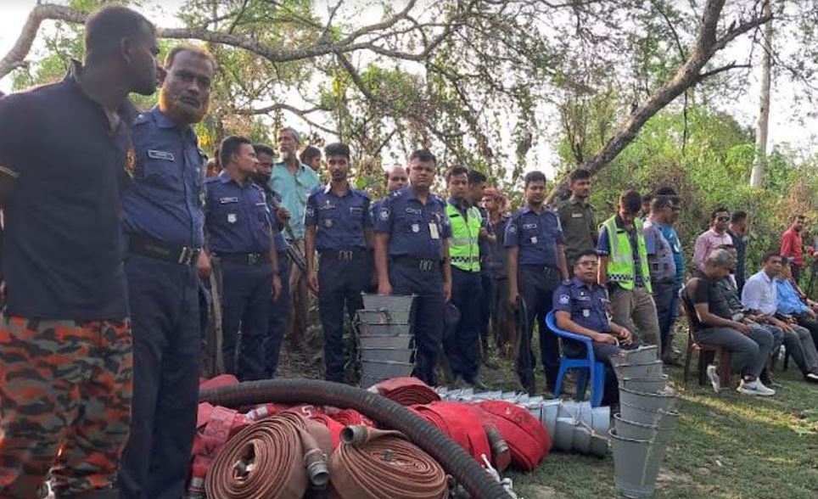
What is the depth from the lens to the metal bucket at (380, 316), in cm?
527.3
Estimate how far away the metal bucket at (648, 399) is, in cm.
404.7
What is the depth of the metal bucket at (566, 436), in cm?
465.2
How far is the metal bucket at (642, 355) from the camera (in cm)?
475.8
